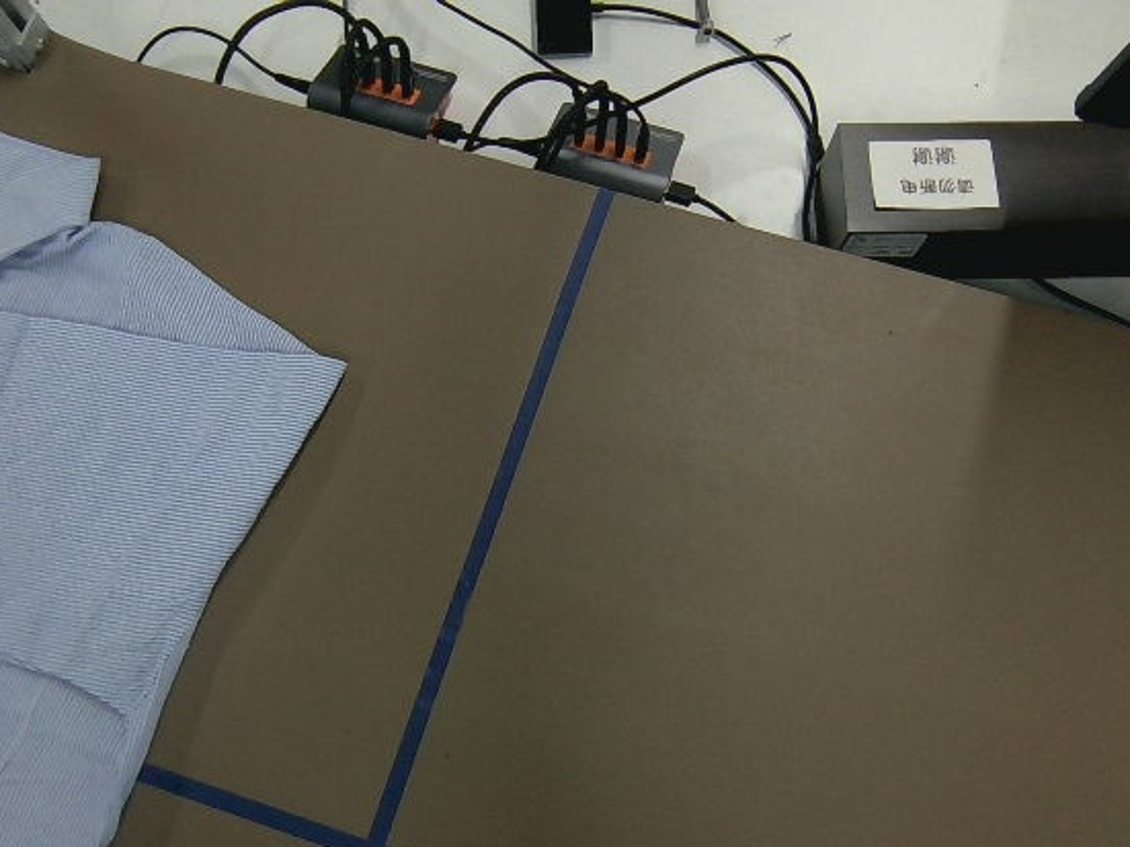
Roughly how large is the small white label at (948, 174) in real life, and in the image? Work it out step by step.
Actual size ≈ 8.0 cm
Edges: (872, 174), (995, 174)
Size in pixels = 995 - 872 = 123 px
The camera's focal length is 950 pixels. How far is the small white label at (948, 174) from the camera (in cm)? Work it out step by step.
Distance = focal length * actual size / size in pixels = 950 * 8.0 / 123 = 61.8 cm
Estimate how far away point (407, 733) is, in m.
0.500
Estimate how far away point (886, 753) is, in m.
0.494
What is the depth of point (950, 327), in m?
0.552
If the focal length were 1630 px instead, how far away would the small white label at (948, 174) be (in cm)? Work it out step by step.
Distance = focal length * actual size / size in pixels = 1630 * 8.0 / 123 = 106.0 cm
